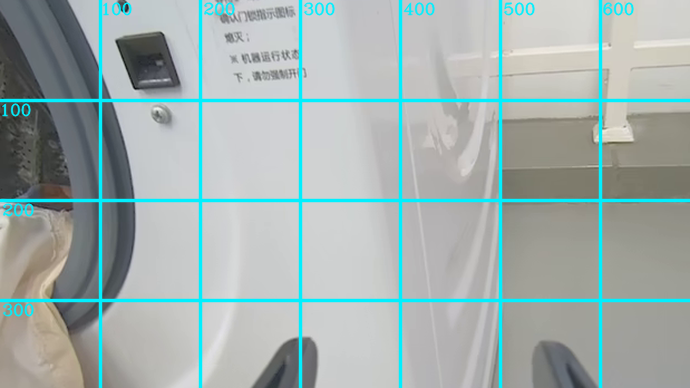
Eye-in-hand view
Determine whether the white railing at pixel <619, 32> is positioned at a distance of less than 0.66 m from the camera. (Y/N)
N.
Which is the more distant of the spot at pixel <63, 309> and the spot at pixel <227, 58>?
spot at pixel <63, 309>
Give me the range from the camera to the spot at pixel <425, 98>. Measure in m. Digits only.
0.264
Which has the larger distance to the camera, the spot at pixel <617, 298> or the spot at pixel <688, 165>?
spot at pixel <688, 165>
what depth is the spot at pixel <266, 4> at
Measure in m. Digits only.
0.190
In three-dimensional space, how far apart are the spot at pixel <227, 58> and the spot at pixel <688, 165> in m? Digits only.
0.853
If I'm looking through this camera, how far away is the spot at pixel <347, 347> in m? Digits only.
0.256
